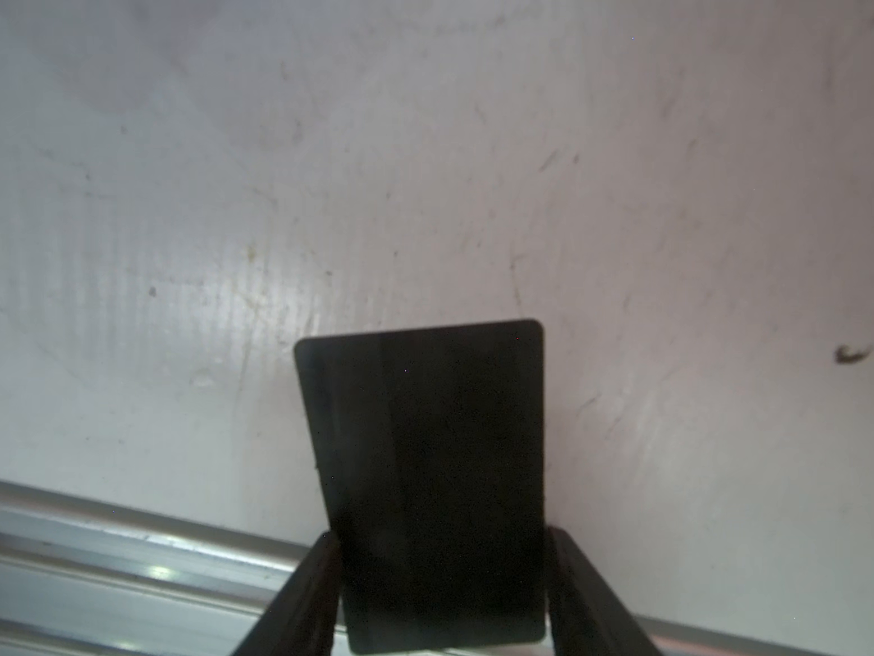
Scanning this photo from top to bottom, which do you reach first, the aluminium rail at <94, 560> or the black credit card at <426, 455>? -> the black credit card
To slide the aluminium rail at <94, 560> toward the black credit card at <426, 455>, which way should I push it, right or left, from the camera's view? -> right
